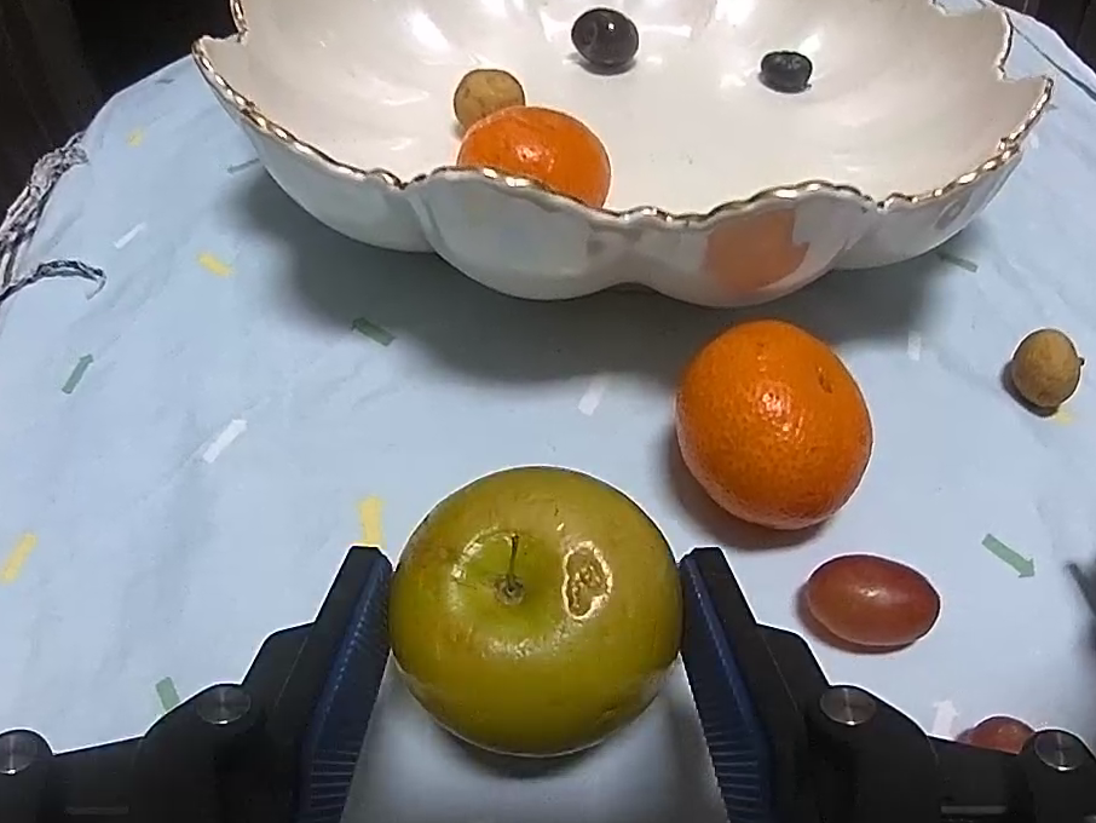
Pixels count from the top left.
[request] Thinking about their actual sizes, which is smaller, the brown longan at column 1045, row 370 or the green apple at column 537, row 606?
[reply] The brown longan
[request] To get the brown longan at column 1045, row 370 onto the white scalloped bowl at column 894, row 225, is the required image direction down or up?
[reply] Up
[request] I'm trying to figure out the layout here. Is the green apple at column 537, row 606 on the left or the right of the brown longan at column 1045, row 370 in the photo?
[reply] Left
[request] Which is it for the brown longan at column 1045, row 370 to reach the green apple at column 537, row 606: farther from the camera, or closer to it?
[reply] Closer
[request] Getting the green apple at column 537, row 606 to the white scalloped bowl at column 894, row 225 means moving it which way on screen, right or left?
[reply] Right
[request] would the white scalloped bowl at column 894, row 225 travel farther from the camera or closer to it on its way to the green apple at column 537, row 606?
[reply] Closer
